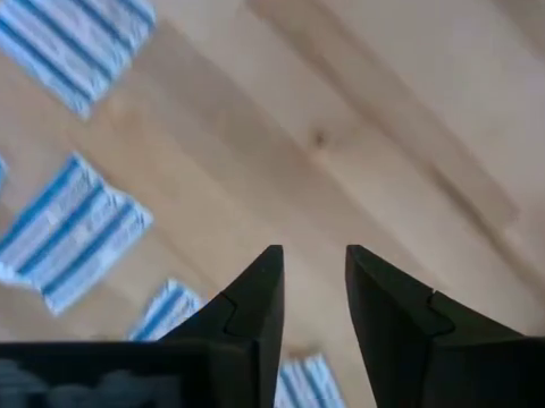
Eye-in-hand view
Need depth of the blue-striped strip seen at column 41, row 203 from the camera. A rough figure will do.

I'd estimate 20 cm.

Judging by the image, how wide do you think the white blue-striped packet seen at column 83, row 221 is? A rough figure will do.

roughly 5 cm

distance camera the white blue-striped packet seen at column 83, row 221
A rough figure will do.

Looks like 20 cm.

